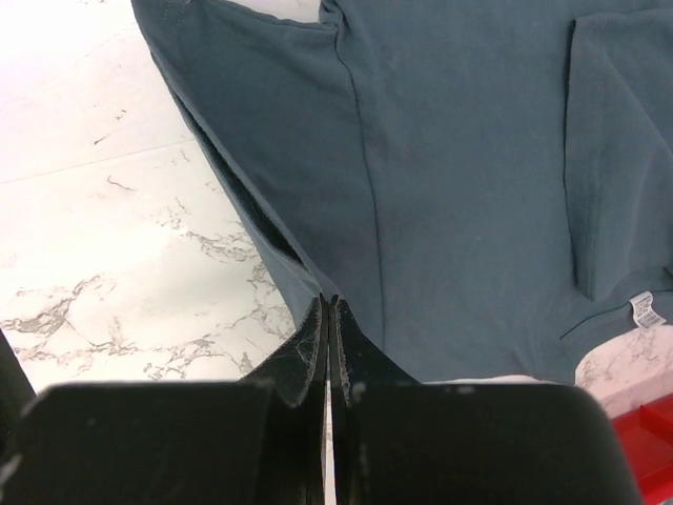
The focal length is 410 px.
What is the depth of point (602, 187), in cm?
27.2
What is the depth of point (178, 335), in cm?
23.8
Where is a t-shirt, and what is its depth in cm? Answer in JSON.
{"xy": [452, 165], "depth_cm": 25.6}
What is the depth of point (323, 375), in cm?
8.4
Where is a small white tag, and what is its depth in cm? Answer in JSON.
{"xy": [646, 318], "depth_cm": 33.5}
